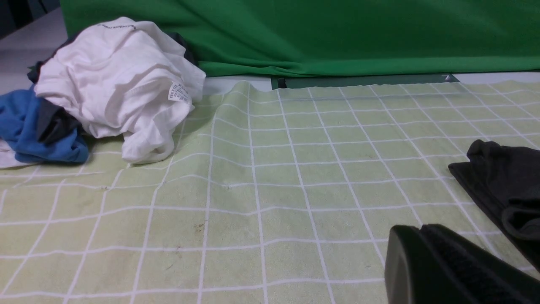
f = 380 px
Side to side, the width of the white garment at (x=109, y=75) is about 16.1 centimeters.
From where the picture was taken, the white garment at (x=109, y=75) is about 42.8 centimeters away.
